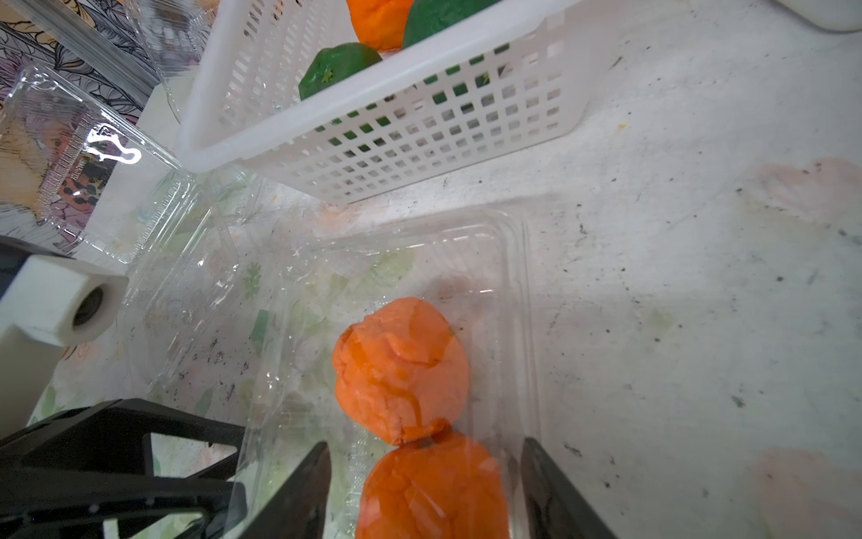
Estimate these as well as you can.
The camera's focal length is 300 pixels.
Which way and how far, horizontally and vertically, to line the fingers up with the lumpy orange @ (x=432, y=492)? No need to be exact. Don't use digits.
Zero centimetres right, three centimetres down
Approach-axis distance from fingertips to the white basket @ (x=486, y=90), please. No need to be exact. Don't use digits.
Eleven centimetres
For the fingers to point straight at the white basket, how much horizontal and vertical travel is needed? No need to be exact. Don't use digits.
Three centimetres right, ten centimetres up
